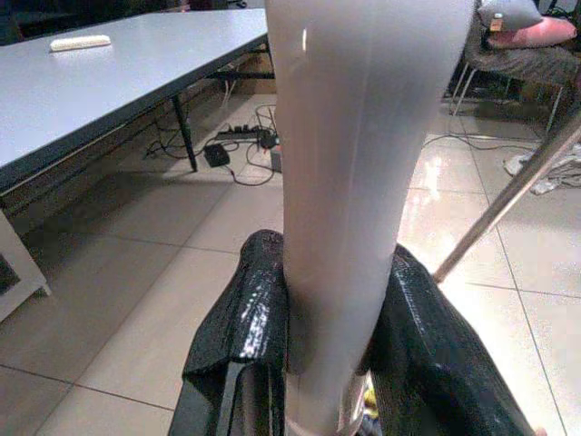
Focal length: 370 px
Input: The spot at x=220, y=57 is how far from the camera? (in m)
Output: 0.630 m.
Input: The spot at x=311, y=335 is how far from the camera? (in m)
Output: 0.071 m.
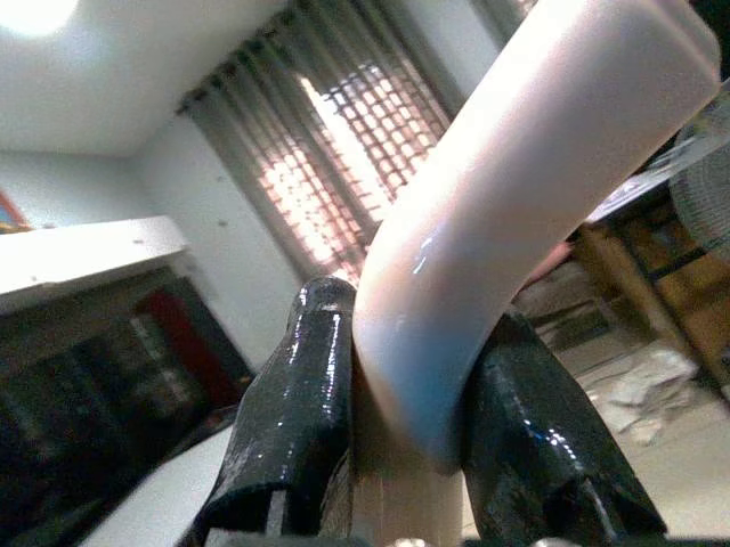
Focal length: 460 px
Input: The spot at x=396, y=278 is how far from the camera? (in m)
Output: 0.067 m.
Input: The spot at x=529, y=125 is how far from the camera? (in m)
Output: 0.060 m.
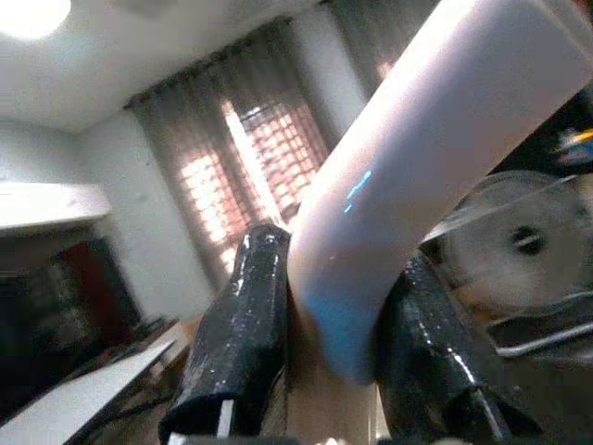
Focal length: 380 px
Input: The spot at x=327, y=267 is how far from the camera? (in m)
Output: 0.065 m.
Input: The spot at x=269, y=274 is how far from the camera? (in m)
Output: 0.070 m.
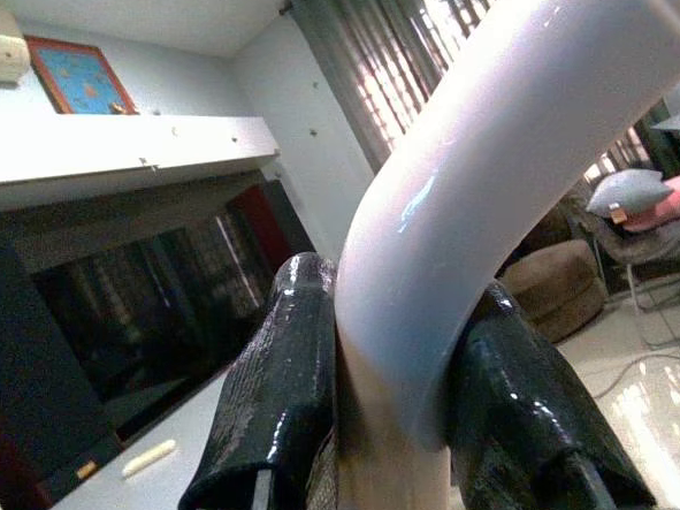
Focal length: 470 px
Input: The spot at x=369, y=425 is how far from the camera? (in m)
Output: 0.072 m.
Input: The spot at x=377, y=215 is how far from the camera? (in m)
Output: 0.068 m.
